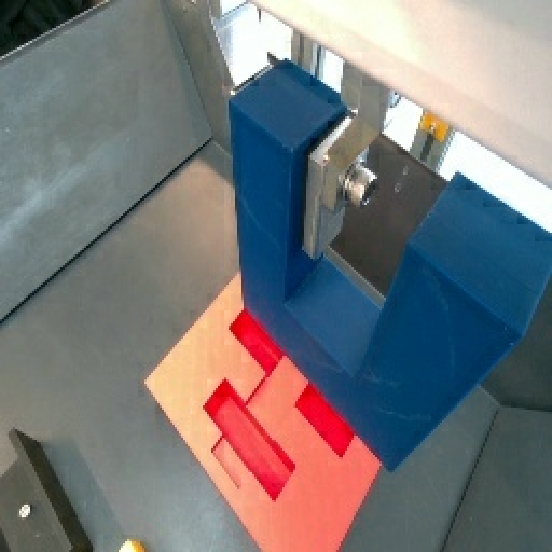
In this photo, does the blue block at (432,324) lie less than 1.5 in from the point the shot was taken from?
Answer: no
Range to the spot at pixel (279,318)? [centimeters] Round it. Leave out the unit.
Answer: 16
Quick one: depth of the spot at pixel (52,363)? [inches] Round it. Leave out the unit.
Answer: 17
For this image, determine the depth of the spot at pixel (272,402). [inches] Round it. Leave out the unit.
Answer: 15
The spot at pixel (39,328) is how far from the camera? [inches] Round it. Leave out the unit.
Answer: 18
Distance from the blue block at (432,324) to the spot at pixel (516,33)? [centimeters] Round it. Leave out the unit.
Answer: 6
